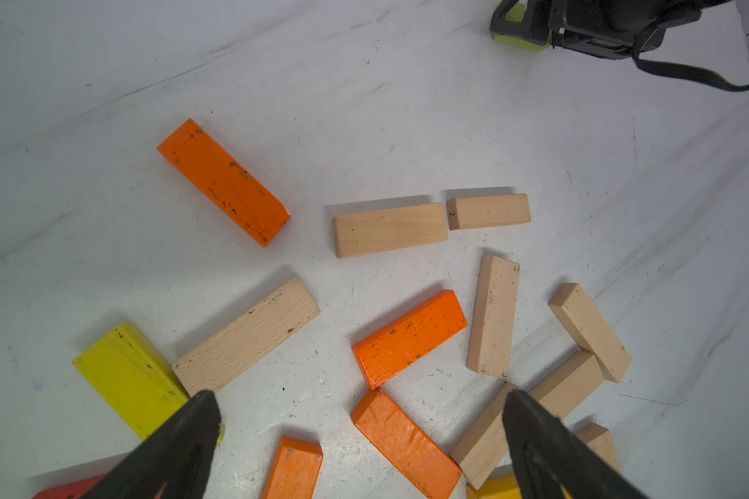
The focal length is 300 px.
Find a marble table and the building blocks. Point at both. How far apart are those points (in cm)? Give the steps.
Marble table: at (52, 151), depth ≈ 18.4 cm
Building blocks: at (406, 336), depth ≈ 21.9 cm
Difference across the image ≈ 25.4 cm
Depth difference = 21.9 − 18.4 = 3.5 cm
Total distance = √(difference across the image² + depth difference²) = √(25.4² + 3.5²) = 25.6 cm
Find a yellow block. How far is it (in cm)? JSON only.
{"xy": [131, 381], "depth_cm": 17.0}
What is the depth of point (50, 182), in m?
0.182
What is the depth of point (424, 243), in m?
0.233
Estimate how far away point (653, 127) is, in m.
0.345
